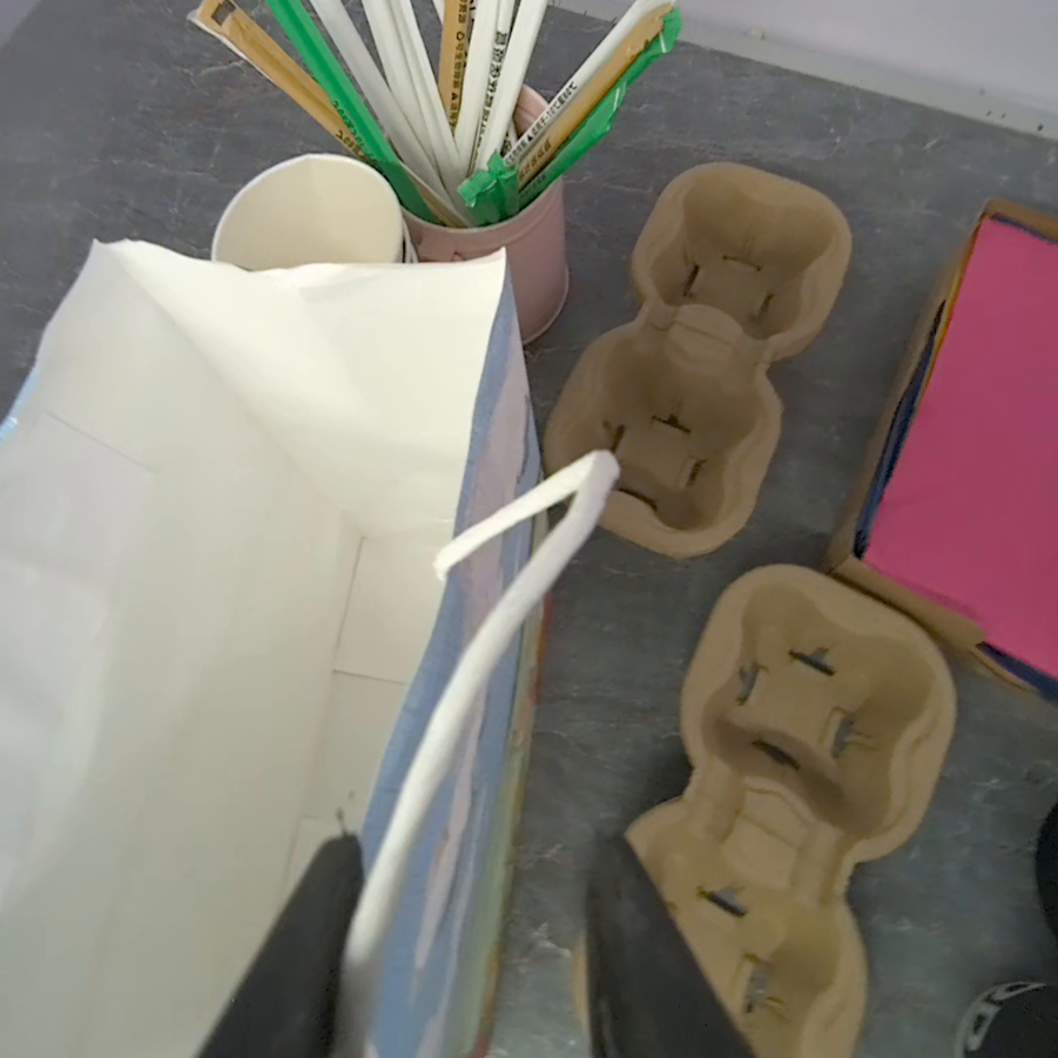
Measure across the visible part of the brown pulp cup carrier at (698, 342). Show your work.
Real size ~ 21.2 cm
Edges: (622, 536), (765, 173)
Apparent size = sqrt((765 - 622)**2 + (536 - 173)**2) = 390 px
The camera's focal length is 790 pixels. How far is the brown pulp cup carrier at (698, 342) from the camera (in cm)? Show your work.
Depth = focal length * real size / apparent size = 790 * 21.2 / 390 = 42.9 cm
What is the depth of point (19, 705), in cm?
20.1
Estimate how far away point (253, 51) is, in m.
0.34
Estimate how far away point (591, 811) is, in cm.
38.4
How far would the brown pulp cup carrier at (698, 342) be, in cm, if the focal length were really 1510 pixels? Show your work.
Depth = focal length * real size / apparent size = 1510 * 21.2 / 390 = 82.1 cm
